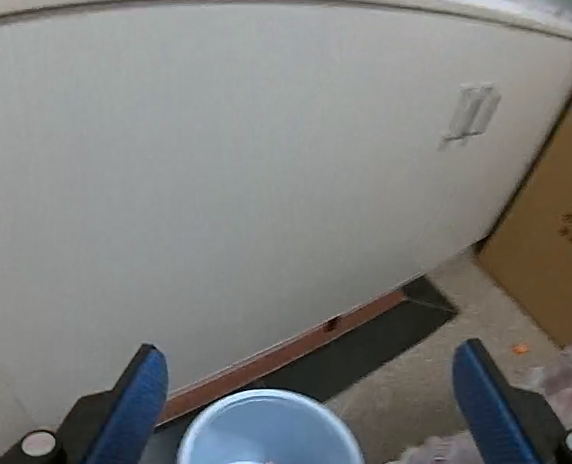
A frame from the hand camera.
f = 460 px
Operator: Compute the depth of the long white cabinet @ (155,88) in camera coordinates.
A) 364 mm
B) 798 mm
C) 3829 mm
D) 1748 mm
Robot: A
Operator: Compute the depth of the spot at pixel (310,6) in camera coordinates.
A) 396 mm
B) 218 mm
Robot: A
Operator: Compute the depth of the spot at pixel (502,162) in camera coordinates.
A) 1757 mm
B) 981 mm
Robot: B
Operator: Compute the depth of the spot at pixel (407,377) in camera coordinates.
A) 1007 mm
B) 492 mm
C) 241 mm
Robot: A
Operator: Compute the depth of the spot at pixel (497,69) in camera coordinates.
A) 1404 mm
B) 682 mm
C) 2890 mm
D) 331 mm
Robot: B
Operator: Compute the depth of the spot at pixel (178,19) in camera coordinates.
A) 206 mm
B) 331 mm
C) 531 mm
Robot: B
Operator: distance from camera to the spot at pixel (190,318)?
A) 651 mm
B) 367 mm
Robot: A
